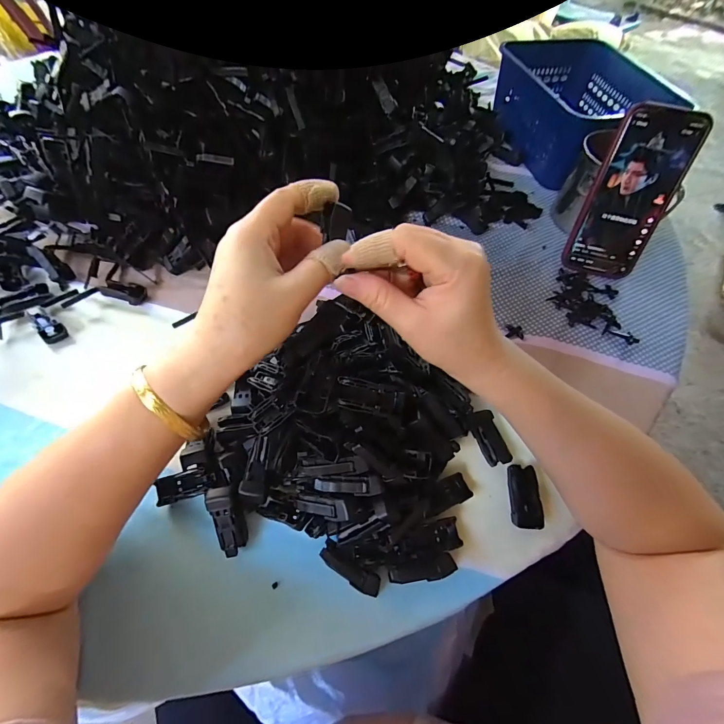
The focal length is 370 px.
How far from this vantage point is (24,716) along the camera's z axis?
0.538ft

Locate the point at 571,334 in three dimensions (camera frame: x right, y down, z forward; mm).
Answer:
(216, -28, 378)

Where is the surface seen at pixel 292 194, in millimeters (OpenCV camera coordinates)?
(-41, -99, 216)

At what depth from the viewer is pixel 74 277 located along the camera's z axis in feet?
1.287

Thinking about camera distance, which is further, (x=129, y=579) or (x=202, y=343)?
(x=129, y=579)

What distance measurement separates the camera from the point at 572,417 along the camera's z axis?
0.243 meters

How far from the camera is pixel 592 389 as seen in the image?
34.4 cm

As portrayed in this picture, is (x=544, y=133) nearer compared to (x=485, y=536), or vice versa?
(x=485, y=536)

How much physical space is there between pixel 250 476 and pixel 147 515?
0.088 m

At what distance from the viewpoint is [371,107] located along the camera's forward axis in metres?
0.422

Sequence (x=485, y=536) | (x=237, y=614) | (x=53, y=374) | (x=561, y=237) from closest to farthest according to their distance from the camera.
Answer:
(x=237, y=614) < (x=485, y=536) < (x=53, y=374) < (x=561, y=237)

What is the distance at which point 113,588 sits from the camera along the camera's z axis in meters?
0.247

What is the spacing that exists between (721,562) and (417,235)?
277mm

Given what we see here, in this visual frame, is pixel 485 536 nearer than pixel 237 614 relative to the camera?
No

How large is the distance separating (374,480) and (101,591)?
19.9cm

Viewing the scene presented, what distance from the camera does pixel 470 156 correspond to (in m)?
0.487

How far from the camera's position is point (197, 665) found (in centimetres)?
23.2

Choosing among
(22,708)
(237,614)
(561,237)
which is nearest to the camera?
(22,708)

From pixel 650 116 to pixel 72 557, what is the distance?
1.907 ft

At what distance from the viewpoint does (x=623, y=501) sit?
24.7 cm

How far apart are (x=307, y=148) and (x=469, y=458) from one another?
0.352 metres

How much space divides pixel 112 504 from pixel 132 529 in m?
0.069

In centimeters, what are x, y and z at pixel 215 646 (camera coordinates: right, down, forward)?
(-9.5, 18.4, 23.8)
